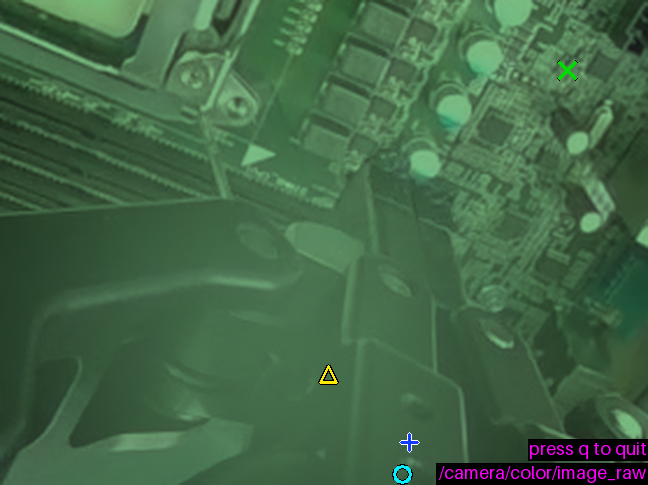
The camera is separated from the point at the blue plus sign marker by 3.3 inches.
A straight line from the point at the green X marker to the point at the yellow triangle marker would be 5.5 inches long.
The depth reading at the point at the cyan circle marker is 3.2 inches.
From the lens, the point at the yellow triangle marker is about 3.9 inches away.
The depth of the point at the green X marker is 8.5 inches.
